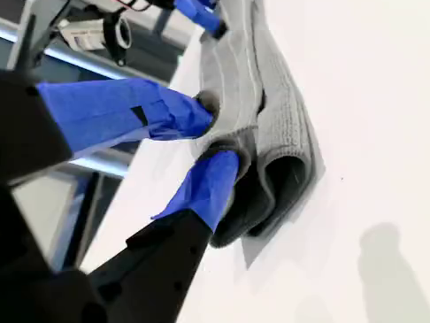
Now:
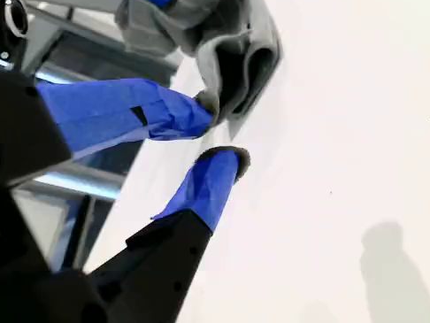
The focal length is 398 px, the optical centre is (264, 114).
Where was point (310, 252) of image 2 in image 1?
[319, 238]
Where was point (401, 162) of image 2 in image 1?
[417, 150]
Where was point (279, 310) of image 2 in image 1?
[286, 294]
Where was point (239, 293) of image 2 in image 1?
[245, 275]
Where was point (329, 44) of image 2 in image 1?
[343, 26]
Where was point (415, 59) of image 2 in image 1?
out of view
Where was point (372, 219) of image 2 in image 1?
[384, 207]
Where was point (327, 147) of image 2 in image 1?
[339, 132]
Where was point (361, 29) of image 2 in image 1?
[378, 10]
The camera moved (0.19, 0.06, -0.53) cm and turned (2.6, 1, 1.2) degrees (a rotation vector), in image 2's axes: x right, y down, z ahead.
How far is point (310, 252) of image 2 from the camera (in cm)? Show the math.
Same point in image 1: (319, 238)
Lens distortion: small
With the camera's turn undone = (319, 238) rotated by (-2.6, -1, -1.2) degrees = (316, 257)
Parallax in x = 316 − 310 = 6 px, too small to triangulate
Depth ≈ 19.3 cm
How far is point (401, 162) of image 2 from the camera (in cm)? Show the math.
Same point in image 1: (417, 150)
Lens distortion: small
With the camera's turn undone = (417, 150) rotated by (-2.6, -1, -1.2) degrees = (411, 165)
Parallax in x = 411 − 401 = 10 px
Pixels from centre = 411 − 264 = 147 px
Depth = (focal length × move right − pixels from centre × move ahead) ÷ parallax = (398 × 0.19 − 147 × (-0.53)) ÷ 10 = (75.62 − (-77.91)) ÷ 10 = 153.53 ÷ 10 = 15.4 cm
